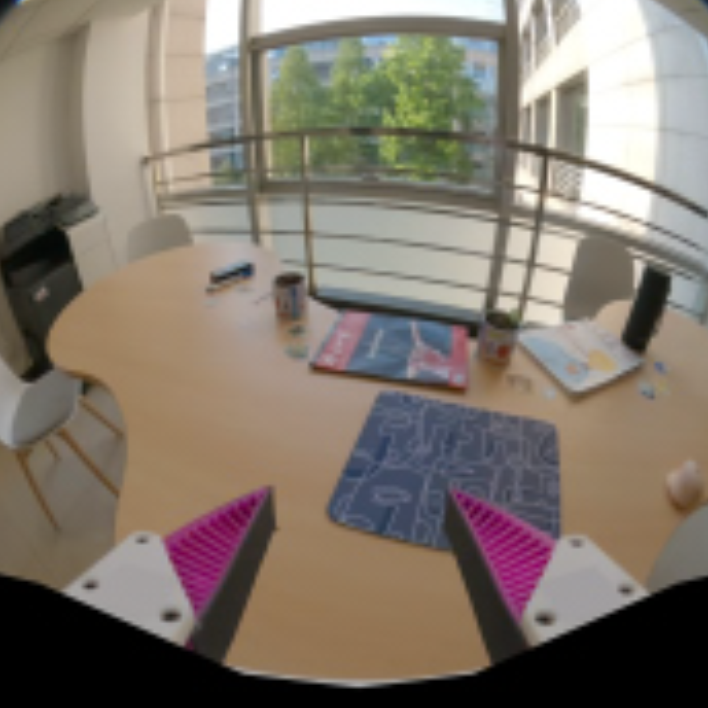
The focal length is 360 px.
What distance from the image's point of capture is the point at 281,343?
0.733m

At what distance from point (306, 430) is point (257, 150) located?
6.941 ft

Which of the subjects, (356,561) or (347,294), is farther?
(347,294)

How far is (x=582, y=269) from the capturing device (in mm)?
1311

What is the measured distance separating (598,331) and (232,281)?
100.4cm

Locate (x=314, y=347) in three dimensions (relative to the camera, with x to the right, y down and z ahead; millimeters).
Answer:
(-78, -13, 718)

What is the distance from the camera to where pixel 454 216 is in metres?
1.833

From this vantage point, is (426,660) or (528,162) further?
(528,162)

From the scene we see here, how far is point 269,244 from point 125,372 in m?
1.887

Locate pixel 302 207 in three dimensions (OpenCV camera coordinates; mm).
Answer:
(-315, -894, 2066)

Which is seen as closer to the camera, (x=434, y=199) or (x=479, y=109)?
(x=479, y=109)

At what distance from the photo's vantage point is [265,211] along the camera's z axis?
7.381 feet

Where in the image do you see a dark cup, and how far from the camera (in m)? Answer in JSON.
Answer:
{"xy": [290, 302], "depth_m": 0.788}

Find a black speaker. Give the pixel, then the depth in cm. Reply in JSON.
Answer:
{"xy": [644, 306], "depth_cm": 64.1}

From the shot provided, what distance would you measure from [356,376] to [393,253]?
160.7 centimetres

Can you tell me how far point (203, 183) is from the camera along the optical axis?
2.250m

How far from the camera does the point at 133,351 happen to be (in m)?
0.725

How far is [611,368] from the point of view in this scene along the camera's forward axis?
62.6 centimetres

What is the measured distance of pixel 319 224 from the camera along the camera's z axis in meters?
2.137

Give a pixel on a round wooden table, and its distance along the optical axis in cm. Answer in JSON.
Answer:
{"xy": [187, 417], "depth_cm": 56.2}

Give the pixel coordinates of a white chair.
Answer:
(22, 405)

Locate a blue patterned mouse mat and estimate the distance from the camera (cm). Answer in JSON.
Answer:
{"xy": [413, 454], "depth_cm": 49.7}
